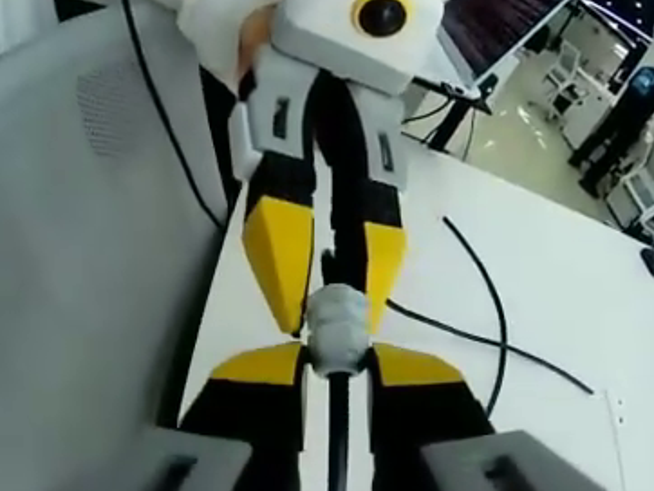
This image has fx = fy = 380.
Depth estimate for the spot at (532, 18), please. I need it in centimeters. Approximately 43.0 cm.
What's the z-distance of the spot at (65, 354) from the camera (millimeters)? It's roughly 205 mm from the lens.
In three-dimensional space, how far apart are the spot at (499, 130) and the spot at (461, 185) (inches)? 104.8 in
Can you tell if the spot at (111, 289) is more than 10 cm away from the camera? yes
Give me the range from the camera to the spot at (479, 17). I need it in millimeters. Around 554 mm.
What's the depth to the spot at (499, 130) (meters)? Approximately 2.855 m.
